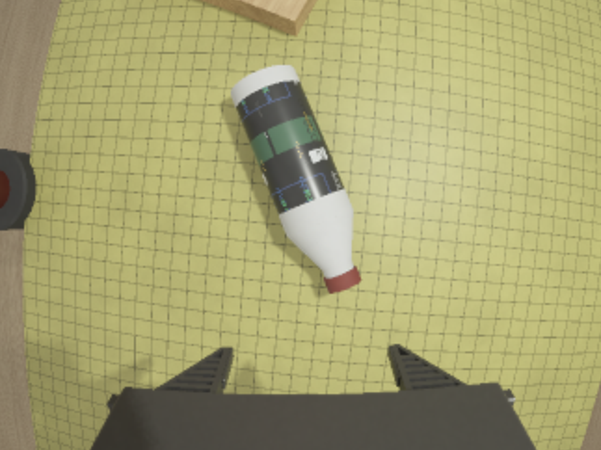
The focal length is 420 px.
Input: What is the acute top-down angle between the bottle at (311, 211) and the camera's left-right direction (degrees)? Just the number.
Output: 68
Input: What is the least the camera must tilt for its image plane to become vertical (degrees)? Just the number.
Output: 88
